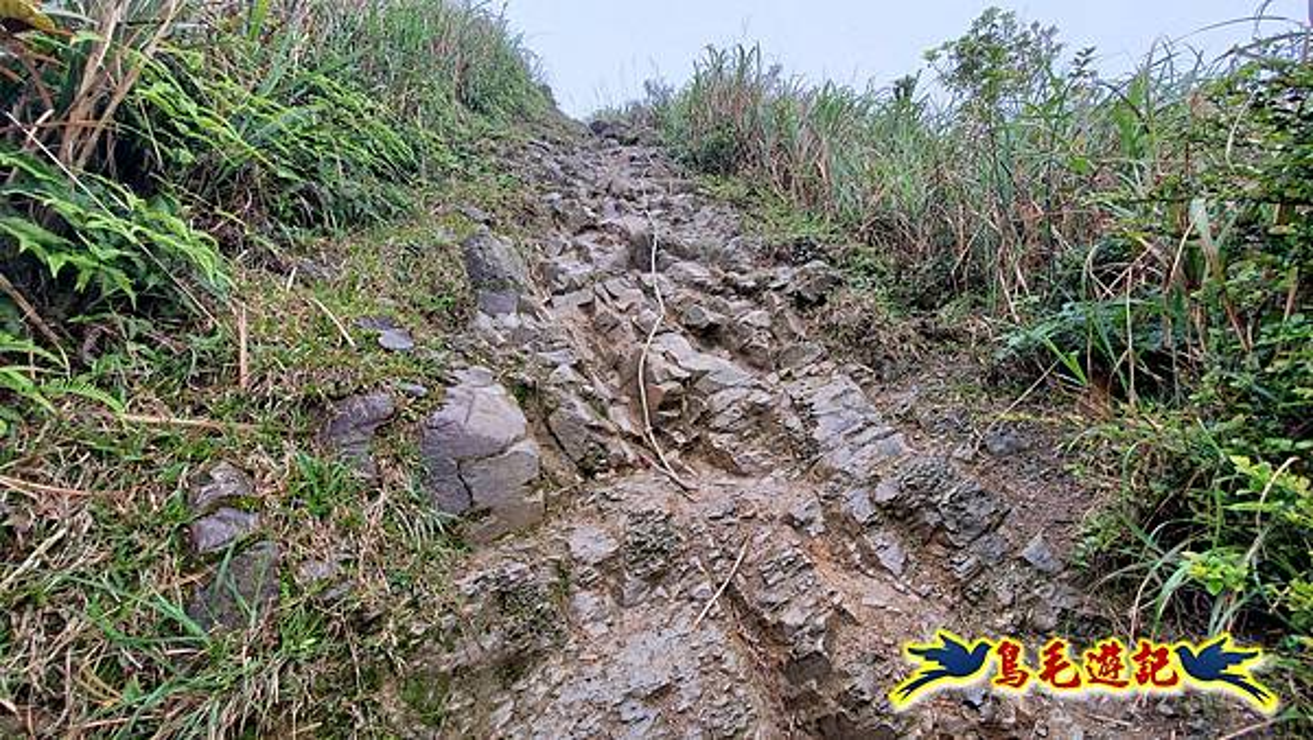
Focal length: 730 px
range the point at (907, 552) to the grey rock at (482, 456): 1.18 meters
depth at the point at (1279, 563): 1.46 meters
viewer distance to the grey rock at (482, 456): 1.98 meters
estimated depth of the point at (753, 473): 2.30 meters
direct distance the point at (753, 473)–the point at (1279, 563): 1.26 meters
